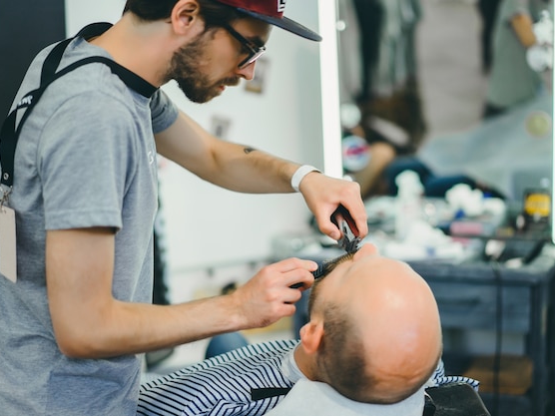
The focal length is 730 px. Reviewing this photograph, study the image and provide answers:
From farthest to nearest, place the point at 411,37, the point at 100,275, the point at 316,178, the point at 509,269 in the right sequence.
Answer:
the point at 411,37
the point at 509,269
the point at 316,178
the point at 100,275

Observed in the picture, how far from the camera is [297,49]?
3111 millimetres

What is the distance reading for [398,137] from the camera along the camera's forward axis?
2.81 meters

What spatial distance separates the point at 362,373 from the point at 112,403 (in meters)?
0.43

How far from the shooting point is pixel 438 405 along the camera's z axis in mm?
1315

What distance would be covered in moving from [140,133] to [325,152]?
1.72 metres

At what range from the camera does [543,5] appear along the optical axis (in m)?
2.46

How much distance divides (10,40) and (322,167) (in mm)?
1511

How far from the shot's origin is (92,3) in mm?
2458

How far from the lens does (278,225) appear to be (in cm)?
319

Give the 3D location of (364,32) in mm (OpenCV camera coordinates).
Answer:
(337, -677, 2793)

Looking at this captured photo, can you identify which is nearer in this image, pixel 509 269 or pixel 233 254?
pixel 509 269

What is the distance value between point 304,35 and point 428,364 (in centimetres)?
63

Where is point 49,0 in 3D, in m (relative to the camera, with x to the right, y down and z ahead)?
(-0.61, -0.56, 1.96)

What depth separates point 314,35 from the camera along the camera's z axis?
54.7 inches

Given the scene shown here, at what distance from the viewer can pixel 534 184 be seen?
8.39 ft

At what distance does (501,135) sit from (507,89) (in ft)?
0.55

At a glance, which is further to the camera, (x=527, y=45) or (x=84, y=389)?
(x=527, y=45)

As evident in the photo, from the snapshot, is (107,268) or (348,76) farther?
(348,76)

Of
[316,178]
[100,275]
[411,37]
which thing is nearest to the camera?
[100,275]

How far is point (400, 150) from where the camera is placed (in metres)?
2.81

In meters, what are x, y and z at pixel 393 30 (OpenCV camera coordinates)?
(0.44, -0.68, 2.76)

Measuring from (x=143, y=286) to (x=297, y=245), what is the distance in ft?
4.91
